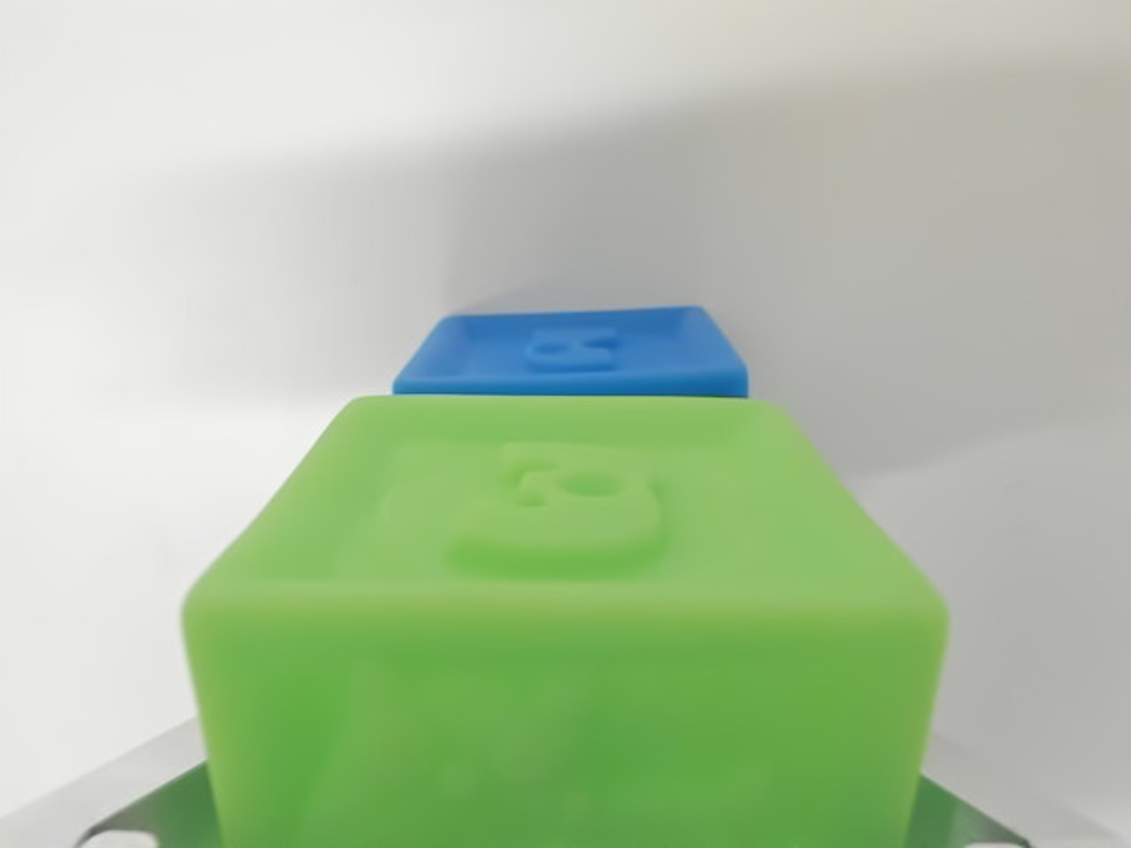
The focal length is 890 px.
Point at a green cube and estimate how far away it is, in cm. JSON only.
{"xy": [513, 622], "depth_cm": 7.2}
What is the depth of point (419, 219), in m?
0.174
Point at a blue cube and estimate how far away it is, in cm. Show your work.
Position in the image: (622, 352)
Endpoints: (418, 350), (736, 352)
Size in the image = √((736 − 418)² + (352 − 350)²) = 318 px
True size ≈ 5.4 cm
Depth = focal length × true size ÷ size in the image = 890 × 5.4 ÷ 318 = 15.1 cm
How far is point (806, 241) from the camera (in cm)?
17.5
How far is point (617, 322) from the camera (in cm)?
17.2
